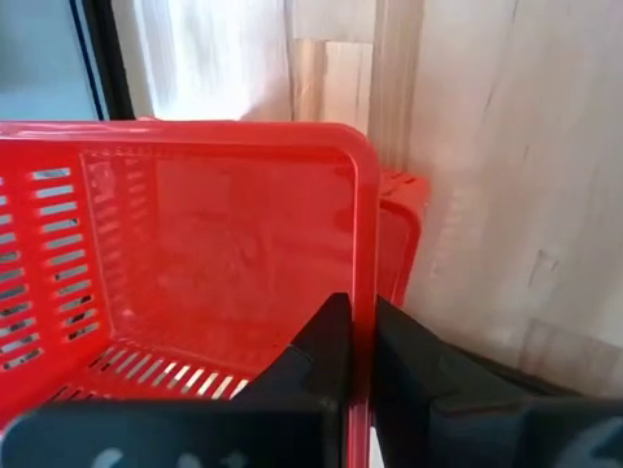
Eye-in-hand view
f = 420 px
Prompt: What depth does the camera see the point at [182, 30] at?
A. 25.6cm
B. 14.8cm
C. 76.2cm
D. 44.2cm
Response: A

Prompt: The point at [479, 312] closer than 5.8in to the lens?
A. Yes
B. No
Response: B

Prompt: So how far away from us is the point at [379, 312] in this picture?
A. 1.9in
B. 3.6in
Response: B

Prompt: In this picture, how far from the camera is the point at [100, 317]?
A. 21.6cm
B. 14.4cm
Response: A

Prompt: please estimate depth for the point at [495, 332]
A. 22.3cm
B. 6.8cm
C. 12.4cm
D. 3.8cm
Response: A

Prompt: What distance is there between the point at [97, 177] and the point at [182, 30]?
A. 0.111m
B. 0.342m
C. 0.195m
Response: A

